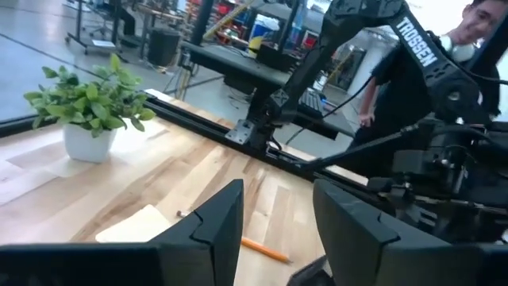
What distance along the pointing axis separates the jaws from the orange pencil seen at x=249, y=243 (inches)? Roughly 8.5 inches.
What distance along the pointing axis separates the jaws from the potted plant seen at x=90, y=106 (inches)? Roughly 10.4 inches.
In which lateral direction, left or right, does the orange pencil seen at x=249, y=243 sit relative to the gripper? That's left.
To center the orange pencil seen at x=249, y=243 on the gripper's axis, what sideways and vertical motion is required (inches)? It's 0.8 inches to the left and 8.5 inches down in the gripper's frame.
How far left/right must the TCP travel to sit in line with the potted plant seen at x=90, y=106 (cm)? It's 24.7 centimeters to the left.
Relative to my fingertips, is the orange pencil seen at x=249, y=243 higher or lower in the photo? The orange pencil seen at x=249, y=243 is lower in the photo.
